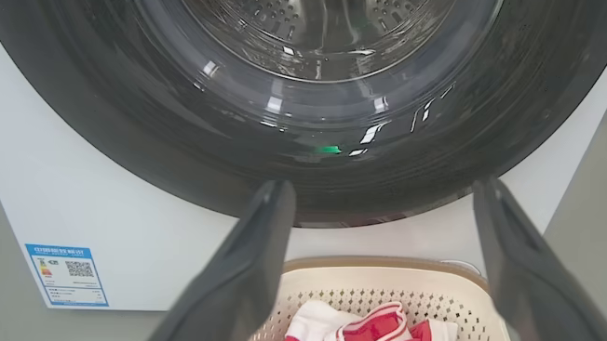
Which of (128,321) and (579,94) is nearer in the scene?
(579,94)

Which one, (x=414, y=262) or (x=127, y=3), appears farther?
(x=414, y=262)

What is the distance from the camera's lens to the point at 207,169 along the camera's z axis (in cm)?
43.1

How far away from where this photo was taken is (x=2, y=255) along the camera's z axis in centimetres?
64.5

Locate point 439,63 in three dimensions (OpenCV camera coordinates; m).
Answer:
(0.128, -0.102, 0.409)

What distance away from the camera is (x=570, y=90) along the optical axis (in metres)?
0.351

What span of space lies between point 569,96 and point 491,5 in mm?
105

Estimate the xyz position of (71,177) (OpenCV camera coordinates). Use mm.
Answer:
(-219, 6, 472)

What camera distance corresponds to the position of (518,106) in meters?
0.384

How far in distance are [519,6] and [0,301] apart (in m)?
0.664

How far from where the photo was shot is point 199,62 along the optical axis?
0.421m

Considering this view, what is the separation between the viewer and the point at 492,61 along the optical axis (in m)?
0.387

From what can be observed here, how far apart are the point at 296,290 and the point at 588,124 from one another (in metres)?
0.360

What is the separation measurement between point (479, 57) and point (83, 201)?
0.412 m

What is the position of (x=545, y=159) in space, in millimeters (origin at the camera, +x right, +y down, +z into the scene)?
(246, -11, 428)

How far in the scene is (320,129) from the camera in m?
0.446

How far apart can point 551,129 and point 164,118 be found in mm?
342

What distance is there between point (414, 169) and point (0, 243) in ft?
1.834

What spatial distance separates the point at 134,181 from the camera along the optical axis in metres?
0.464

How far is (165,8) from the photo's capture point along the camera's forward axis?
39.0 cm

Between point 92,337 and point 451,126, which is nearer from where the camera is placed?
point 451,126
